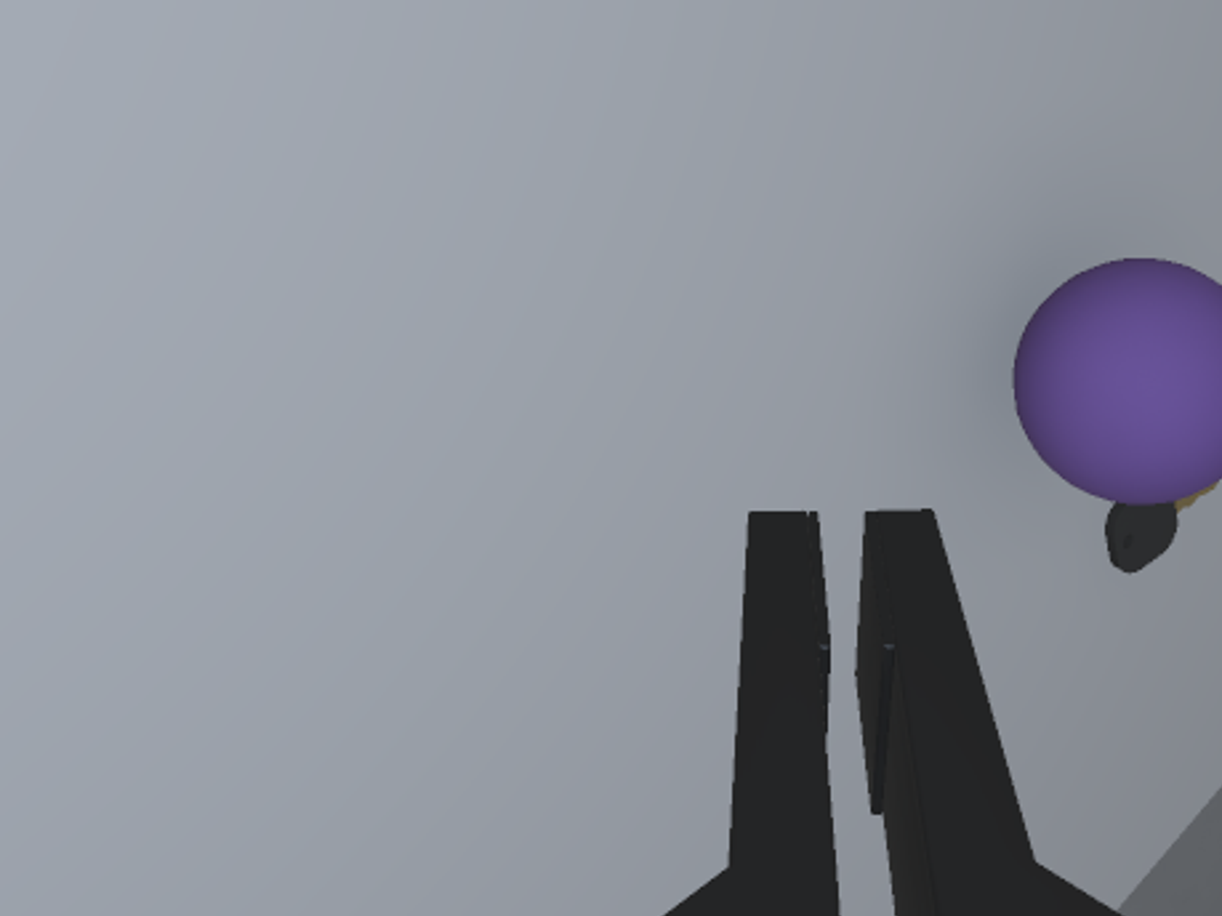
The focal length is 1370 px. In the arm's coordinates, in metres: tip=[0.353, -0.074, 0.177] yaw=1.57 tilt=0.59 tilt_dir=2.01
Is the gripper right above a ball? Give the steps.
Ball: pixel (1140, 382)
Where the gripper would land: (371, 268)
Gap right in the image ≈ 0.146 m
Gap up in the image ≈ -0.037 m
Image right, in the arm's axes = (cos(yaw), sin(yaw)) = (cos(1.57), sin(1.57)) = (0.001, 1.000)
Image up, in the arm's axes = (-sin(yaw), cos(yaw)) = (-1.000, 0.001)
Move = gap right · image right + gap up · image up = 0.146 · (0.001, 1.000) + (-0.037) · (-1.000, 0.001) = (0.037, 0.146) m
Target = tip + move = (0.353, -0.074) + (0.037, 0.146) = (0.390, 0.072) m
Length of the move = √(0.037² + 0.146²) = 0.151 m
Lined up (within 0.02 m)? 0.151 ≥ 0.02, so no
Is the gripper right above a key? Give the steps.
Key: pixel (1146, 528)
Where the gripper would land: (371, 268)
Gap right in the image ≈ 0.203 m
Gap up in the image ≈ -0.104 m
Image right, in the arm's axes = (cos(yaw), sin(yaw)) = (cos(1.57), sin(1.57)) = (0.001, 1.000)
Image up, in the arm's axes = (-sin(yaw), cos(yaw)) = (-1.000, 0.001)
Move = gap right · image right + gap up · image up = 0.203 · (0.001, 1.000) + (-0.104) · (-1.000, 0.001) = (0.104, 0.203) m
Target = tip + move = (0.353, -0.074) + (0.104, 0.203) = (0.457, 0.129) m
Length of the move = √(0.104² + 0.203²) = 0.228 m
Lined up (within 0.02 m)? 0.228 ≥ 0.02, so no
